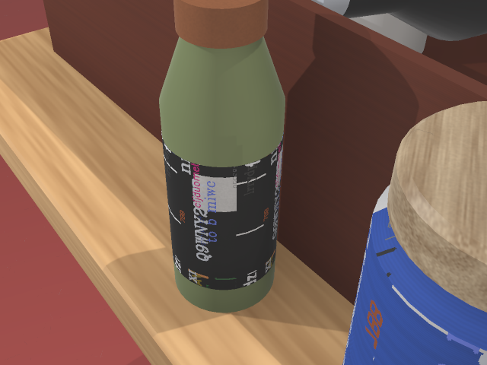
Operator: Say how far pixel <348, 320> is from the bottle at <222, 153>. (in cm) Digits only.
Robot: 10.0
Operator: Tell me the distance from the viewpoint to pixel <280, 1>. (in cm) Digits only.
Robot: 22.5
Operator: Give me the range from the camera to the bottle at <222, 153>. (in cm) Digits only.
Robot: 21.0
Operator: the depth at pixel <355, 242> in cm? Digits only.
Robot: 24.9
